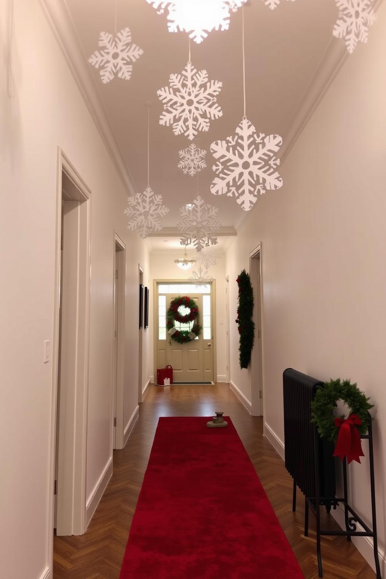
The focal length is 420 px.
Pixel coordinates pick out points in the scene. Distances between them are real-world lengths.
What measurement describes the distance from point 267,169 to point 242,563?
2.17 m

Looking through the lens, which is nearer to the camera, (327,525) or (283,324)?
(327,525)

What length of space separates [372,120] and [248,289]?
4127 millimetres

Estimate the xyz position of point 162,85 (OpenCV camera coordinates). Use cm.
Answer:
(-23, -150, 305)

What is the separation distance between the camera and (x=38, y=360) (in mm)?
1990

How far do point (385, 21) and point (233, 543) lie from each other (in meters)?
3.07

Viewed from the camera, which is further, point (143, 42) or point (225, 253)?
point (225, 253)

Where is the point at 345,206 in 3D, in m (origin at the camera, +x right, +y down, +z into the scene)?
(0.97, -0.53, 2.65)

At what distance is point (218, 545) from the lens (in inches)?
101

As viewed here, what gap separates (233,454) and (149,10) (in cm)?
392

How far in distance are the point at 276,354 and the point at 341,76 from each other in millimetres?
2764

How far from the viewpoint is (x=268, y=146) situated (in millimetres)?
1398

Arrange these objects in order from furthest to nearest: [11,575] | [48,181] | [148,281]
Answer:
[148,281], [48,181], [11,575]

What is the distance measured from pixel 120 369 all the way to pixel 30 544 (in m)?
2.81

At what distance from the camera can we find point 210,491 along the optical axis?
343 cm

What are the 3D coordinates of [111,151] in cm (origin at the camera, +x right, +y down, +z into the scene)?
(-78, -133, 402)

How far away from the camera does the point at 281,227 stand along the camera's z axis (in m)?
4.29

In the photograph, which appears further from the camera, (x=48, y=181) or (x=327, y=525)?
(x=327, y=525)

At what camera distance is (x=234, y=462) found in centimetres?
412

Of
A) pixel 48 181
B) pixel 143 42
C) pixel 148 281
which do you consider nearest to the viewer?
pixel 48 181

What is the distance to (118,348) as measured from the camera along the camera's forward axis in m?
4.73

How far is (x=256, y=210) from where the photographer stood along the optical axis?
5.66m

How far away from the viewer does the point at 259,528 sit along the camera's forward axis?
9.11 ft
